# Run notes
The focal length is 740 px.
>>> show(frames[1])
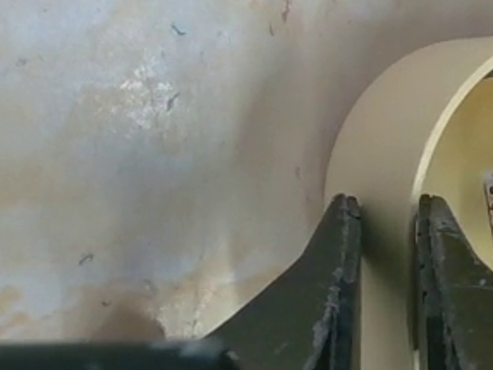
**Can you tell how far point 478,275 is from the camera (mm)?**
101

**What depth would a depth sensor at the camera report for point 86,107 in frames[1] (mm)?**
147

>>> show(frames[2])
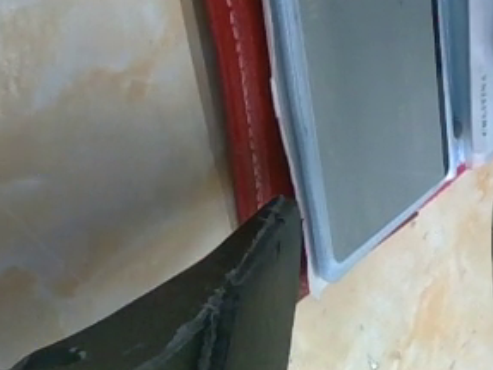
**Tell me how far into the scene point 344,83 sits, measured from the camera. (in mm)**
160

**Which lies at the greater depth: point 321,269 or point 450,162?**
point 450,162

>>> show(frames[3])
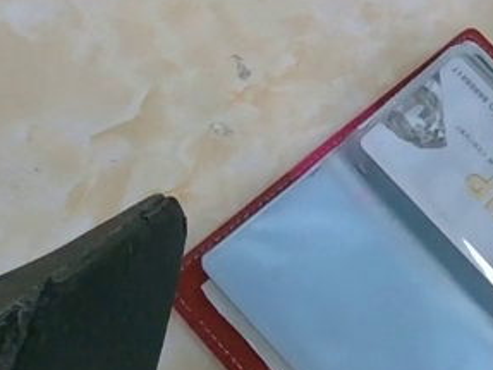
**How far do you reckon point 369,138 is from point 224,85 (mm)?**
56

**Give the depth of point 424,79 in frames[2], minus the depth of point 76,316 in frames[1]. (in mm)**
28

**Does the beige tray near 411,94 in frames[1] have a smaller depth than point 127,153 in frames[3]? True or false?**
true

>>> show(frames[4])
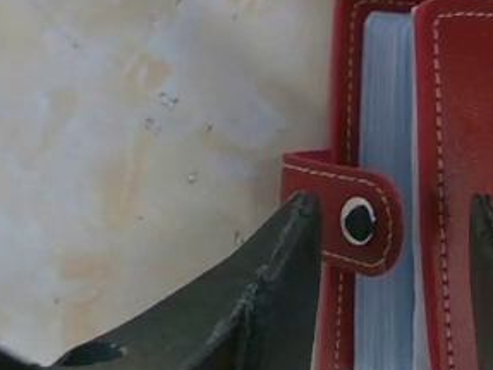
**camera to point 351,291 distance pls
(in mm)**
180

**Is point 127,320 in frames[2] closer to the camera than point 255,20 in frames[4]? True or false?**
true

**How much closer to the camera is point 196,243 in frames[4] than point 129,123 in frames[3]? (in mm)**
78

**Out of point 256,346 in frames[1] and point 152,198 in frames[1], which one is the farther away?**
point 152,198 in frames[1]

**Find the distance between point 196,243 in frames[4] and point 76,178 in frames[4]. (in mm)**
31

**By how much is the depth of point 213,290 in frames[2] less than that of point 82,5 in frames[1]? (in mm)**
44

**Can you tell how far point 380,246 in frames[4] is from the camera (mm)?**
151

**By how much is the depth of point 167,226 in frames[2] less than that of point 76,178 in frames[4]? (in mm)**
29

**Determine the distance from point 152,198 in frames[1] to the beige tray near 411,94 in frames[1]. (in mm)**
57

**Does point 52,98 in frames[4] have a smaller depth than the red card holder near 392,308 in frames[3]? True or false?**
true

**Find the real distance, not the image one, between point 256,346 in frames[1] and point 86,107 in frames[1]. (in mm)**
80

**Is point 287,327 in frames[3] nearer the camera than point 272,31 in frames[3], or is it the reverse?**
point 287,327 in frames[3]

